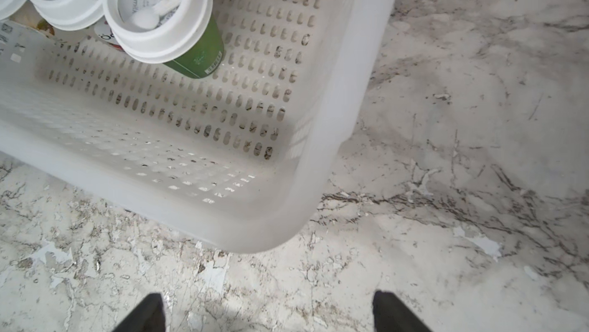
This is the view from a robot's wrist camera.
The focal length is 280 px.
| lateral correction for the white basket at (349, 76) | right |
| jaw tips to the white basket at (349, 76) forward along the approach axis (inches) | 2.6 |
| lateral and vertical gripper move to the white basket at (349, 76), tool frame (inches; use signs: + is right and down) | [1.5, -2.3] |
